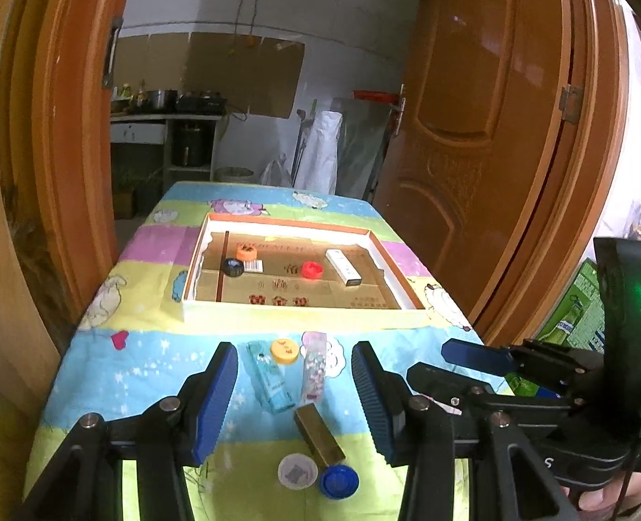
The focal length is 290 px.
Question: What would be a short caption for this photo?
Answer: Gripper jaws over a cluttered table

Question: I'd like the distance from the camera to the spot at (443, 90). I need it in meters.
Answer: Approximately 0.835 metres.

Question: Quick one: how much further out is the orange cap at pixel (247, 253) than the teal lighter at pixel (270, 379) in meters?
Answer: 0.154 metres farther.

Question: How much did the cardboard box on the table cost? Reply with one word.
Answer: Unknown

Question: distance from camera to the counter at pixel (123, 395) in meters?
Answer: Maybe 0.187 metres.

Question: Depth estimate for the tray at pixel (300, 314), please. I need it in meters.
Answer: Its depth is about 0.306 metres.

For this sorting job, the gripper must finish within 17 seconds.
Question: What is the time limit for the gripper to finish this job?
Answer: The gripper has a limit of 17 seconds.

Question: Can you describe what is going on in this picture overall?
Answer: Black gripper jaws reach in over a table covered with a colourful, striped cloth. A shallow cardboard box holds a few round caps and a small white item, while more caps and small objects lie in front of it. Behind the table, an open wooden door leads to a room with pots on a counter.

